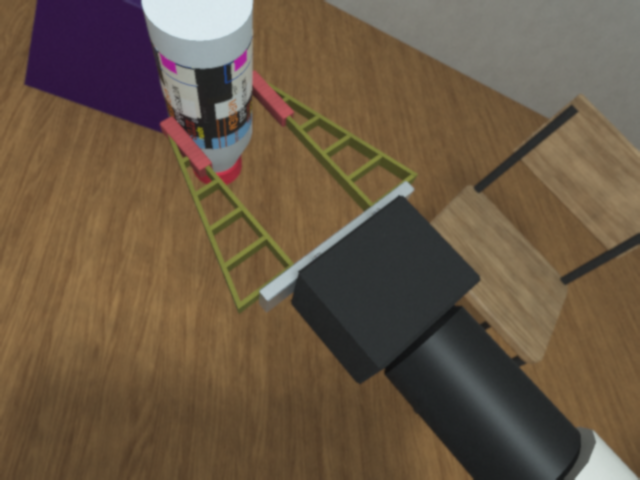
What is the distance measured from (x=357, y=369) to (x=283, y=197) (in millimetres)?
1589

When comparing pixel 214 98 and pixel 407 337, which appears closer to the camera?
pixel 407 337

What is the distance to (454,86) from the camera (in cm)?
312.0

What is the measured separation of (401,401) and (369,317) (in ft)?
4.80

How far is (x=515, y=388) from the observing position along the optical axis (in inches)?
7.66

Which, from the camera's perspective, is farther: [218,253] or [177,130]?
[177,130]

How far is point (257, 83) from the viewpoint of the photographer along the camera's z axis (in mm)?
257

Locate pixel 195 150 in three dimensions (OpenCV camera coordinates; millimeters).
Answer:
(-58, -42, 237)

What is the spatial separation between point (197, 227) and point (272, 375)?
1.609 ft

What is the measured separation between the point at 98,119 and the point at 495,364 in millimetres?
1594

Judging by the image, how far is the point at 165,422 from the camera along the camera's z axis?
1169 millimetres

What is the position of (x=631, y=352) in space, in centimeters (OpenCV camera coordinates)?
(151.8, 54.8, 247.3)

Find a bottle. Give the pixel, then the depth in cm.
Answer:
(206, 74), 20.7 cm

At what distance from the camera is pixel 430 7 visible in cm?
291.1

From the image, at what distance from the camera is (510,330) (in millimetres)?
1266

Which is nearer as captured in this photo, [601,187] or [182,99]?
[182,99]

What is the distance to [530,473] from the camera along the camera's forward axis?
18.5 centimetres

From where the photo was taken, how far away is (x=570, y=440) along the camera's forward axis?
0.625 ft
